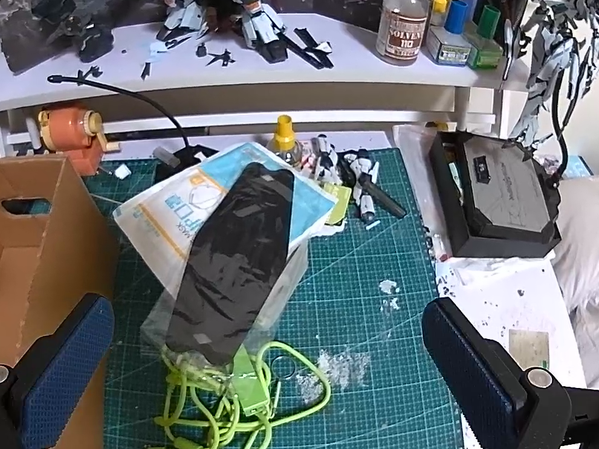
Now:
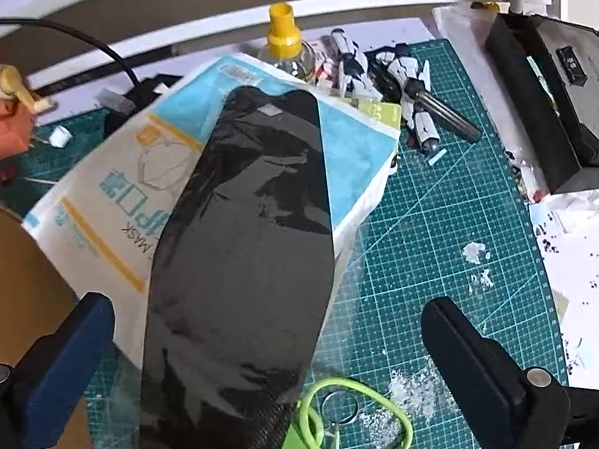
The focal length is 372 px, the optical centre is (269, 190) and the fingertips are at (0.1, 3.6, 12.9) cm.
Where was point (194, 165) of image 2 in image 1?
[221, 200]
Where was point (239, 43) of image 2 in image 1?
[256, 134]
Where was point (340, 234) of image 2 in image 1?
[292, 247]
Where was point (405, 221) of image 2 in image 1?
[343, 260]
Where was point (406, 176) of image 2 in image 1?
[349, 234]
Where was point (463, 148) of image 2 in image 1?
[392, 221]
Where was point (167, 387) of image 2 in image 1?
[184, 315]
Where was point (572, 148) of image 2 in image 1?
[466, 224]
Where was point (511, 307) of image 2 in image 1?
[411, 325]
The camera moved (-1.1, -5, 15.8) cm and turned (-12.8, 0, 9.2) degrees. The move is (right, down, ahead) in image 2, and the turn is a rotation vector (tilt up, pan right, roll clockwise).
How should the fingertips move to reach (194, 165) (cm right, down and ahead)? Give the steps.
Same point in image 1: (221, 200)
Lens distortion: small
Corrected for the turn = (221, 200) rotated by (12.8, 0, -9.2) degrees = (216, 124)
Parallax in y = 124 - 165 = -41 px
Pixels from centre = 124 - 190 = -66 px
Depth = (focal length * move down - pixels from centre * move ahead) / parallax = (372 * (-5) - (-66) * 15.8) / (-41) = (-1860 - (-1042.8)) / (-41) = -817.2 / (-41) = 19.9 cm
Right of the camera = (x - centre x) * depth / focal length = (194 - 269) * 19.9 / 372 = -4.0 cm
Down from the camera = (y - centre y) * depth / focal length = (165 - 190) * 19.9 / 372 = -1.3 cm
From the fingertips = (right, down, depth) - fingertips = (-4.0, -1.3, 19.9) - (0.1, 3.6, 12.9) = (-4.1, -4.9, 7.0) cm
Would the fingertips close on that exact spot? no
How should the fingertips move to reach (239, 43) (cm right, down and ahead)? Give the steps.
Same point in image 1: (256, 134)
Lens distortion: small
Corrected for the turn = (256, 134) rotated by (12.8, 0, -9.2) degrees = (239, 48)
Parallax in y = 48 - 43 = 5 px, too small to triangulate
Depth: about 33.1 cm
Right of the camera: about -2.8 cm
Down from the camera: about -13.9 cm
From the fingertips = (right, down, depth) - fingertips = (-2.8, -13.9, 33.1) - (0.1, 3.6, 12.9) = (-2.9, -17.5, 20.2) cm
Would the fingertips close on that exact spot? no
